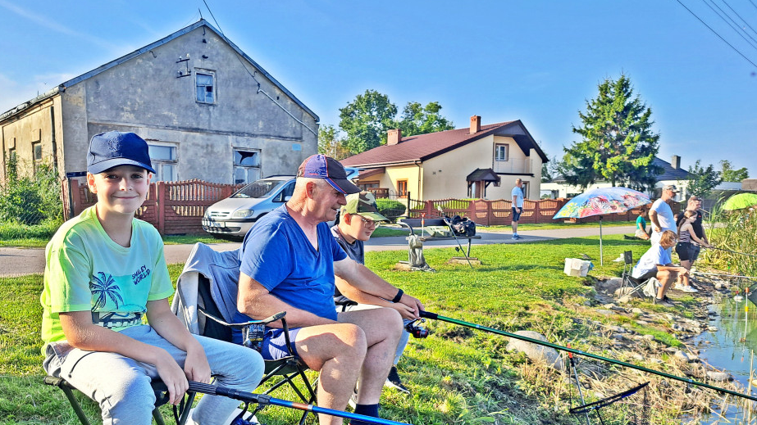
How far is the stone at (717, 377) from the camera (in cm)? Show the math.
Opposite edges: (706, 375), (732, 377)
Real size ≈ 26.3 cm
Apparent size = sqrt((732 - 706)^2 + (377 - 375)^2) = 26 px
Focal length ≈ 610 px
Distance from the camera = focal length * real size / apparent size = 610 * 26.3 / 26 = 617.0 cm
